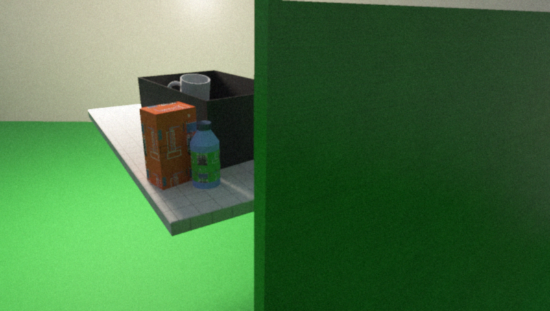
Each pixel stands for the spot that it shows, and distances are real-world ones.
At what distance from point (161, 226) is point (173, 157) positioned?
138.6 centimetres

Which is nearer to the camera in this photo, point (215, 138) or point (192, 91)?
point (215, 138)

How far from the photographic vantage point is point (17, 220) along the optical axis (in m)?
2.060

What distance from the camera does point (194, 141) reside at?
75.6 cm

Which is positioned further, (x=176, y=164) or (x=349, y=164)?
(x=176, y=164)

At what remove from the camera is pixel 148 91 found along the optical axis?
1.031m

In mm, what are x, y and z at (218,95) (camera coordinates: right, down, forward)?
(-191, -202, 1240)

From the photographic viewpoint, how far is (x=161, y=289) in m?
1.575

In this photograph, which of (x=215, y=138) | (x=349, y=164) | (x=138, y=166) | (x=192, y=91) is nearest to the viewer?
(x=349, y=164)

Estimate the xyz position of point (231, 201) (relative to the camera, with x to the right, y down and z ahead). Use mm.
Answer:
(-86, 92, 735)

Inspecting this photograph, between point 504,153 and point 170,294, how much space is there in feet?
4.573

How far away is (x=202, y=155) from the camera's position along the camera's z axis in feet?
2.480

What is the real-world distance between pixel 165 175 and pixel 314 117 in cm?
52.0

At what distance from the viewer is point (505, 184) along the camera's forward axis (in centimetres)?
60.2

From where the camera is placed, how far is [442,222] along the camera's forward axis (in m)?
0.522

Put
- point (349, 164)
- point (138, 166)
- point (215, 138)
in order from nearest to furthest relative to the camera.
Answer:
point (349, 164) → point (215, 138) → point (138, 166)

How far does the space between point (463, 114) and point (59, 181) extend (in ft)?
8.871

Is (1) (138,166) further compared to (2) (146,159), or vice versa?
(1) (138,166)

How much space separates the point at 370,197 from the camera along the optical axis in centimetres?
40.9

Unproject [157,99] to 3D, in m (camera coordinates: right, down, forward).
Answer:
(-0.319, -0.152, 1.001)

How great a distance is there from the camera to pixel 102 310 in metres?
1.460

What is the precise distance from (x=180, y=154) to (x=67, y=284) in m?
1.206

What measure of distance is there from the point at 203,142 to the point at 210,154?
0.028 meters
